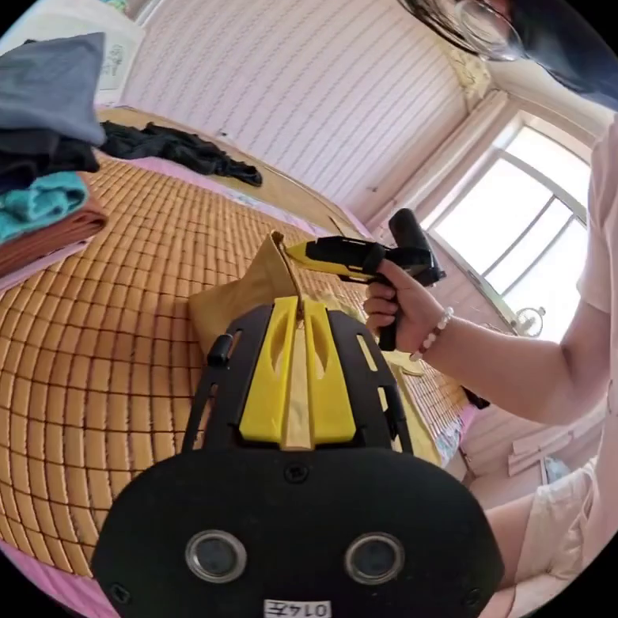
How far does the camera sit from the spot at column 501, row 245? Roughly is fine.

6 ft

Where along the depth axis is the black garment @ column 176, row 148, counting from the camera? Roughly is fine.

2 ft

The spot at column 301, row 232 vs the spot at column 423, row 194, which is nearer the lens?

the spot at column 301, row 232

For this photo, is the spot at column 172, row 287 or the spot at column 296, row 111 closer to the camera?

the spot at column 172, row 287

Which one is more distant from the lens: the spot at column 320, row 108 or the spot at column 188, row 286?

the spot at column 320, row 108

